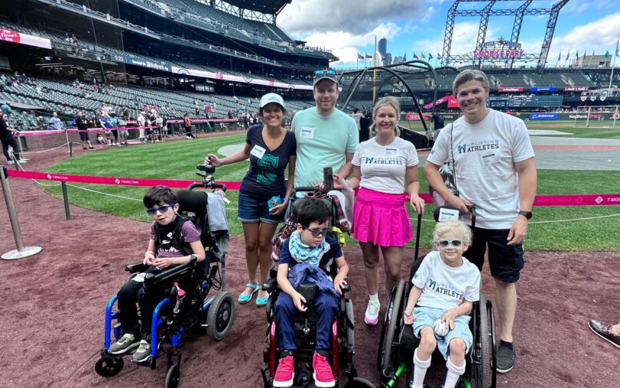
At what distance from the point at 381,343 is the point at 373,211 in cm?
108

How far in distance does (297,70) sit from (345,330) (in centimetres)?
6219

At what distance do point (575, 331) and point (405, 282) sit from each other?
1885 mm

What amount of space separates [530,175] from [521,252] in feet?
1.87

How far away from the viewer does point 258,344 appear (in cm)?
292

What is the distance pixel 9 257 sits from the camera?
16.0 feet

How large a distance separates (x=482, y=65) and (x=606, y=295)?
2598 inches

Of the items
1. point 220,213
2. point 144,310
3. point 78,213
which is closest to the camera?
point 144,310

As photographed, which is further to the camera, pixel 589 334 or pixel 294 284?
pixel 589 334

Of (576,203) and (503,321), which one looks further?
(576,203)

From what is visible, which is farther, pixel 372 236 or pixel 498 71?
pixel 498 71

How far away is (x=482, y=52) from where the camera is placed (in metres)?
58.2

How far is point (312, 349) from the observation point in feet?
7.44

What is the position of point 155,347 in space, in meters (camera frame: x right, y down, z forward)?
(-1.08, 1.08, 2.39)

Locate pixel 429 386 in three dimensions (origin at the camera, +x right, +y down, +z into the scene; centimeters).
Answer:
(75, 121, 200)

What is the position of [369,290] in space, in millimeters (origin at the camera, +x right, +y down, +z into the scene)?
(582, 928, 3145)

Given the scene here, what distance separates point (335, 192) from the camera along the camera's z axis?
2770 millimetres

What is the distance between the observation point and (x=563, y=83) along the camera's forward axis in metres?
53.1

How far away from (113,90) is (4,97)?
11723 millimetres

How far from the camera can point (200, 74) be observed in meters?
39.7

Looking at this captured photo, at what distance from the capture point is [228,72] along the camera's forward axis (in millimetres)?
48011

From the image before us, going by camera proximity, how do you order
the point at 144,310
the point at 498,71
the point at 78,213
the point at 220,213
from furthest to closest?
the point at 498,71 → the point at 78,213 → the point at 220,213 → the point at 144,310

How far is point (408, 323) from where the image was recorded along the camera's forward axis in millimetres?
2122
